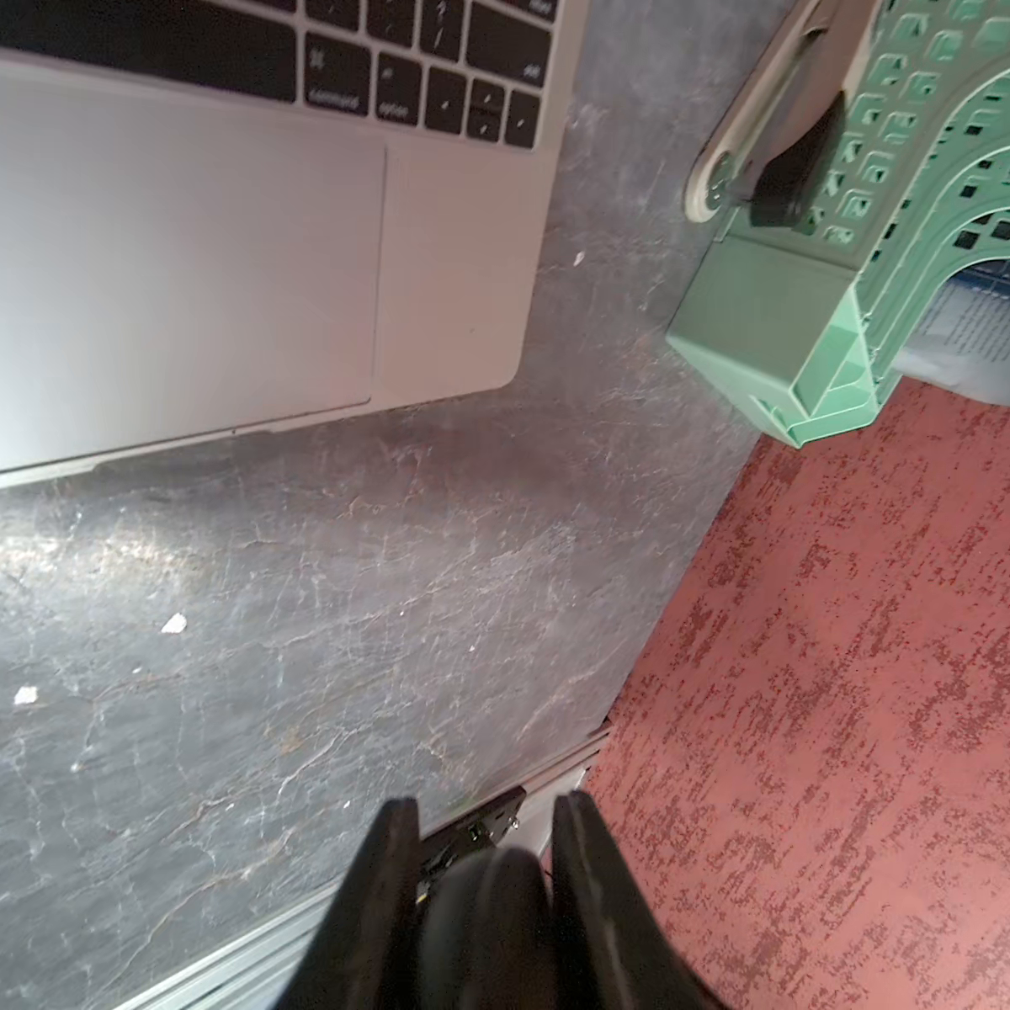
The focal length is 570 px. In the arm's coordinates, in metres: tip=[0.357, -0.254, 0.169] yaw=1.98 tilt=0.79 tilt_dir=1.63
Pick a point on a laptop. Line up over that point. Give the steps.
Laptop: pixel (62, 233)
Going straight down, the gripper lands at: (157, 434)
Error right in the picture ≈ -0.001 m
Error up in the picture ≈ 0.057 m
Picture right, in the arm's axes = (cos(yaw), sin(yaw)) = (cos(1.98), sin(1.98)) = (-0.398, 0.917)
Picture up, in the arm's axes = (-sin(yaw), cos(yaw)) = (-0.917, -0.398)
Move = error right × picture right + error up × picture up = -0.001 × (-0.398, 0.917) + 0.057 × (-0.917, -0.398) = (-0.052, -0.024) m
New position = tip + move = (0.357, -0.254) + (-0.052, -0.024) = (0.305, -0.278) m
Distance to move = √((-0.052)² + (-0.024)²) = 0.057 m
Lined up before the move (within 0.02 m)? 0.057 ≥ 0.02, so no
